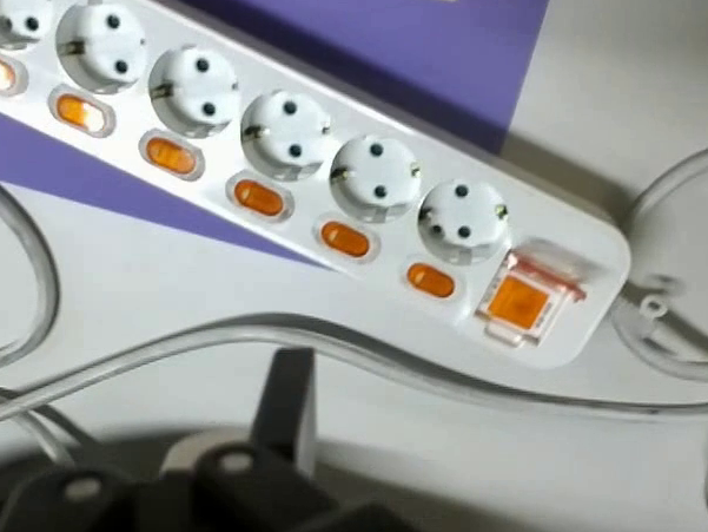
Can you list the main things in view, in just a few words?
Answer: Power strip, purple sheet, grey cables, black gripper
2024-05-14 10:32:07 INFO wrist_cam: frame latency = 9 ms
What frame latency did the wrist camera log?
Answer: The wrist camera logged a frame latency of 9 ms.
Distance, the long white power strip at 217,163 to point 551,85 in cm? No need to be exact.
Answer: 15 centimetres
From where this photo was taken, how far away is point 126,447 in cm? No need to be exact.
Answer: 47 centimetres
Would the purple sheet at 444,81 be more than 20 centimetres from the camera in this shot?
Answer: yes
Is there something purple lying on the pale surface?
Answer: Yes, a flat purple sheet is lying on it.
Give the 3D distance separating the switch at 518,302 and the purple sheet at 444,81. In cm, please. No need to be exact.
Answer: 11 centimetres
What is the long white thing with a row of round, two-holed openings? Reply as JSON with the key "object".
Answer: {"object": "power strip"}
